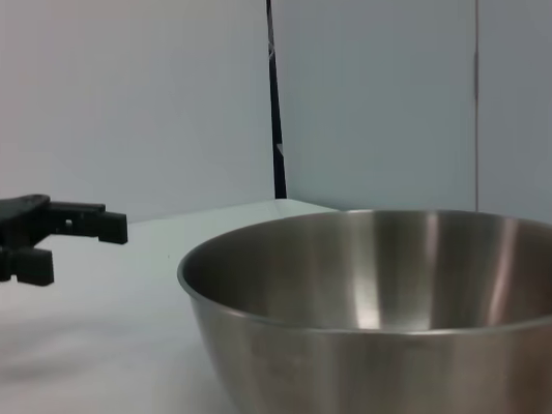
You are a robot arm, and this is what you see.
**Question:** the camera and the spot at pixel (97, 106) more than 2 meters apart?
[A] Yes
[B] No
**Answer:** [B] No

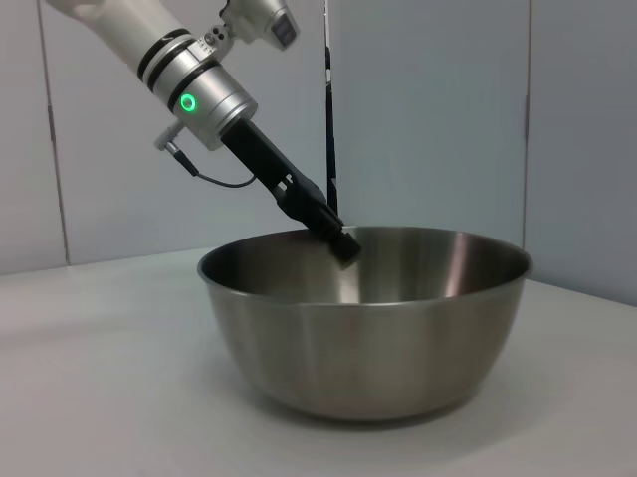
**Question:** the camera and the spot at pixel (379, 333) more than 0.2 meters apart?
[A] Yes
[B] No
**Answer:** [A] Yes

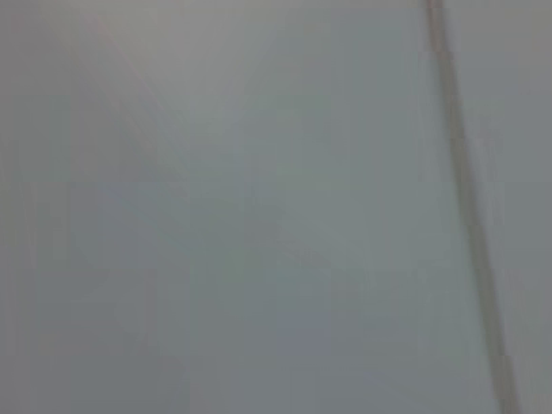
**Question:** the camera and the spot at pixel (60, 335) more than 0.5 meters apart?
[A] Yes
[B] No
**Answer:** [A] Yes

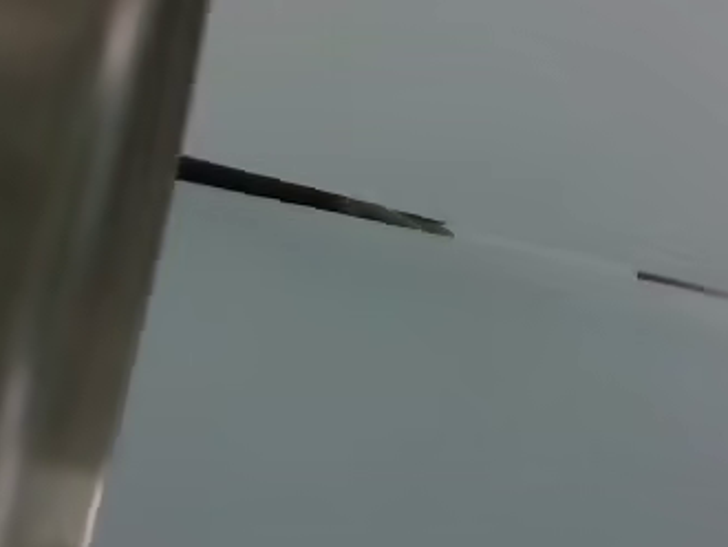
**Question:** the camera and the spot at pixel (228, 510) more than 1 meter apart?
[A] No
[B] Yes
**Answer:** [A] No

